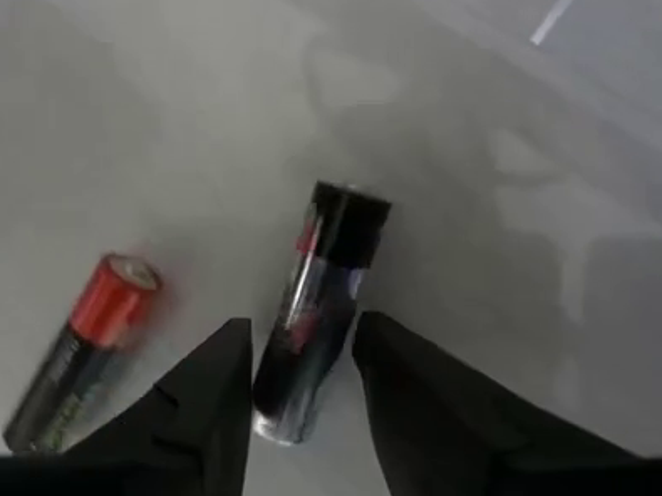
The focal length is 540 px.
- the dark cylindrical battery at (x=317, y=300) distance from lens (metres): 0.092
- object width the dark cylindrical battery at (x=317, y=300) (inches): 0.5
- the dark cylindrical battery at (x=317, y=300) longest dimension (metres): 0.047
